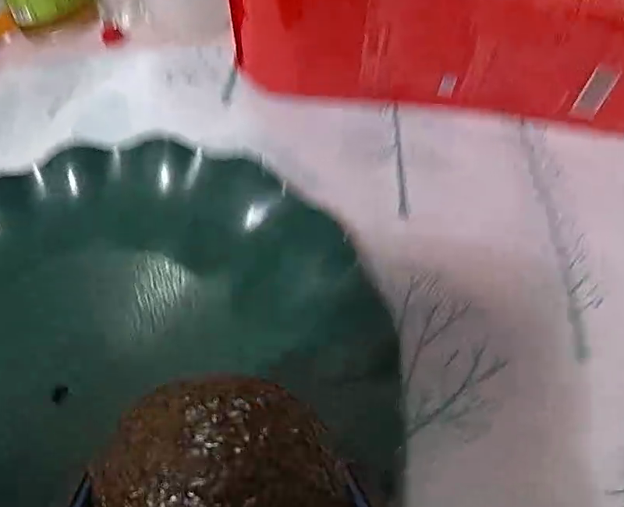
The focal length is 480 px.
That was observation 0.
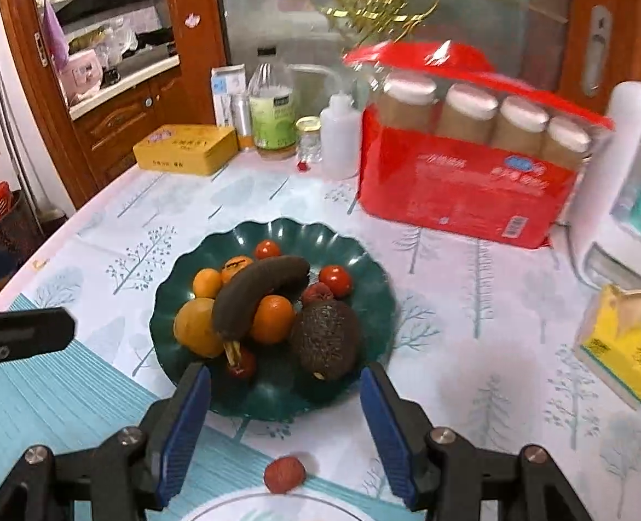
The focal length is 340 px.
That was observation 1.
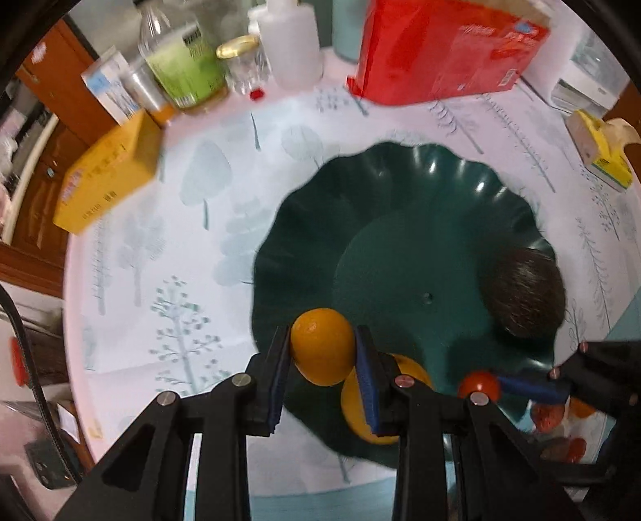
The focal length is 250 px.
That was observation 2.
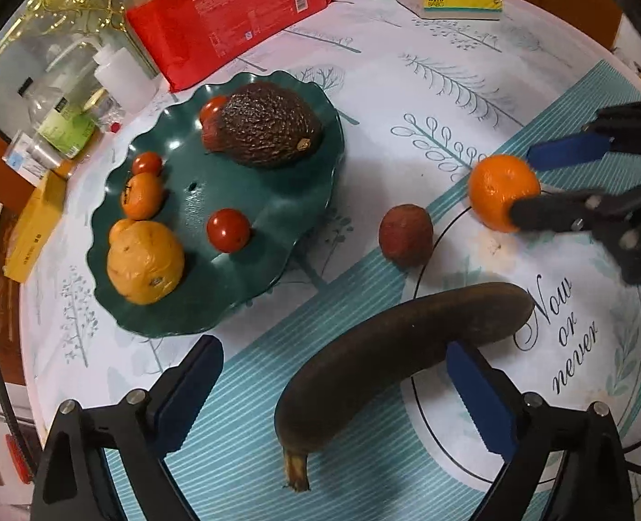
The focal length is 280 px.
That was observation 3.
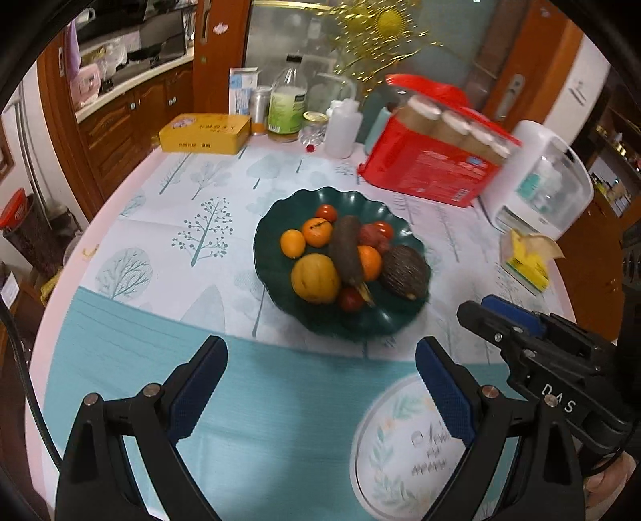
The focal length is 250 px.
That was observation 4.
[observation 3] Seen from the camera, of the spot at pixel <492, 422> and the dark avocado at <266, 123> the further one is the dark avocado at <266, 123>.
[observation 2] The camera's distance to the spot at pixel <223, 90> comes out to 24.8 centimetres.
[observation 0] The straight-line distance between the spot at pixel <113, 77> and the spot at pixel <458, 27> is 21.6 centimetres.
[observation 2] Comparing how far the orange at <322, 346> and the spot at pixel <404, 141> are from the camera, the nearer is the orange at <322, 346>.
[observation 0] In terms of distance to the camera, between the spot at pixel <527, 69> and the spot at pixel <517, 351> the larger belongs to the spot at pixel <527, 69>.
